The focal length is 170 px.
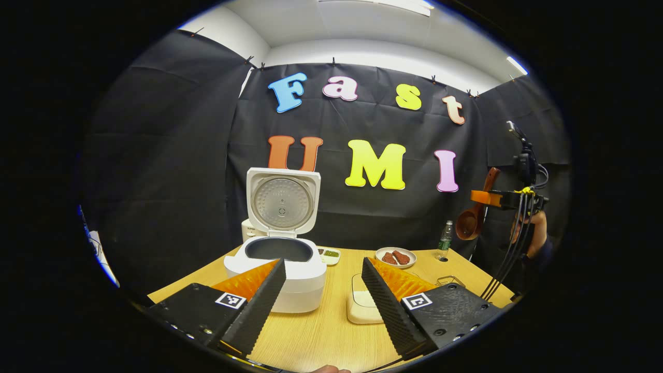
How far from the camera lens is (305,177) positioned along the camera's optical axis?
19.36 inches

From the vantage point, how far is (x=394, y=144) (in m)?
0.916

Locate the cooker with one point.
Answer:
(302, 280)

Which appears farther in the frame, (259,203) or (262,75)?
(262,75)

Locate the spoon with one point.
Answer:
(472, 215)

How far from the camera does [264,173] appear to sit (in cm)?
46.5

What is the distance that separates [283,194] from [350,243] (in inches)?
22.94

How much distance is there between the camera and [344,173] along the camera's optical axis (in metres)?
0.919

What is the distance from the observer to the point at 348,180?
917 millimetres

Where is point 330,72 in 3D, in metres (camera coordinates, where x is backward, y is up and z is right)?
(-0.928, 0.963, -0.012)

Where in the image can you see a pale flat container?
(363, 307)

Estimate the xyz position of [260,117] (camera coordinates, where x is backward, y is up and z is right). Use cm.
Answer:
(-93.6, 54.1, -47.8)

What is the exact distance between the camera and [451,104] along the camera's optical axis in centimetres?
86.4

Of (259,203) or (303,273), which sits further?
(259,203)

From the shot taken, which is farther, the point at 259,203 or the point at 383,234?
the point at 383,234

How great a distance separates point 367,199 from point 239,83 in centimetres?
128.7

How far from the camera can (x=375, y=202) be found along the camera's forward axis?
2.953 feet

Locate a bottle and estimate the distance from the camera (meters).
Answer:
[445,240], 0.603 meters

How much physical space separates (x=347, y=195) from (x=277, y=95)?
92.1 centimetres

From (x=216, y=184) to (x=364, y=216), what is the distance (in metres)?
0.900

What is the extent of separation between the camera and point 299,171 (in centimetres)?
49.5
